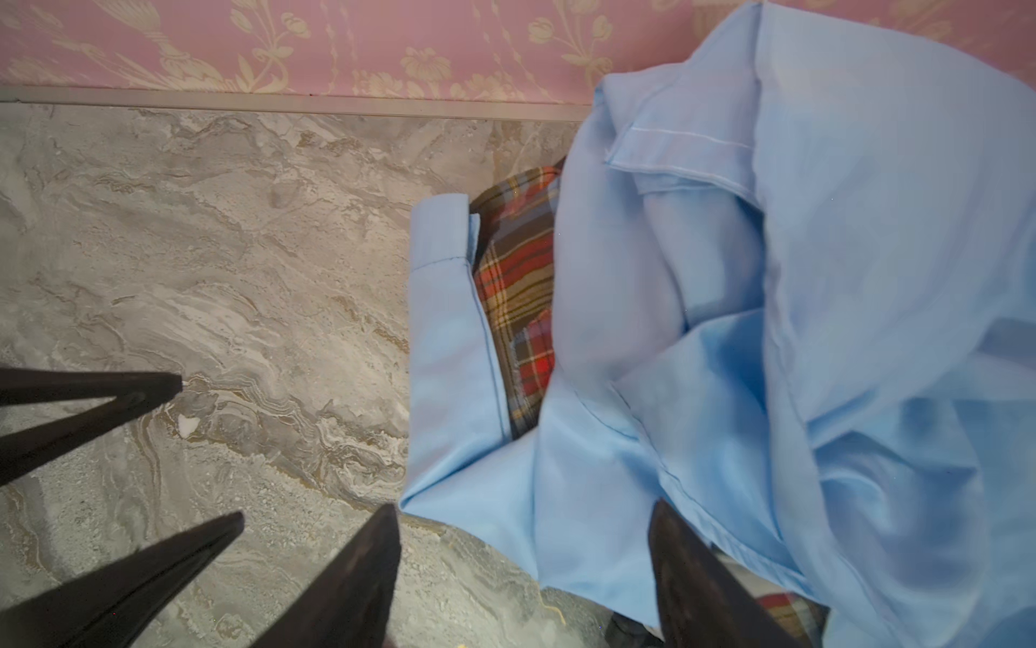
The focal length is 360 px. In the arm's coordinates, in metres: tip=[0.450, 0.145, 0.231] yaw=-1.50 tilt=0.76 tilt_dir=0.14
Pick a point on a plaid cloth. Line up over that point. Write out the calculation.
Plaid cloth: at (512, 208)
Spot straight below the gripper: (530, 475)
Error right in the picture ≈ -0.010 m
Error up in the picture ≈ 0.166 m
Picture right, in the arm's axes = (cos(yaw), sin(yaw)) = (cos(-1.50), sin(-1.50)) = (0.071, -0.997)
Picture up, in the arm's axes = (-sin(yaw), cos(yaw)) = (0.997, 0.071)
Move = error right * picture right + error up * picture up = -0.010 * (0.071, -0.997) + 0.166 * (0.997, 0.071) = (0.165, 0.022) m
Target = tip + move = (0.450, 0.145) + (0.165, 0.022) = (0.615, 0.167) m
Distance to move = sqrt(0.165^2 + 0.022^2) = 0.166 m
Lined up already (within 0.02 m)? 0.166 >= 0.02, so no
